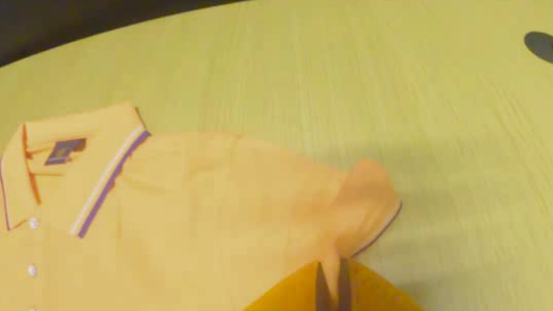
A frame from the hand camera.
The depth of pixel 439,215 is 0.171m.
The distance from the camera to pixel 263,238 is 0.189m.
The image puts pixel 497,163 at a depth of 0.179m.
The depth at pixel 510,153 is 0.180m.
Pixel 391,88 lies at roughly 0.237m from the camera.
Pixel 360,277 appears at a camera distance of 0.126m.
Pixel 209,157 is at a depth of 0.232m.
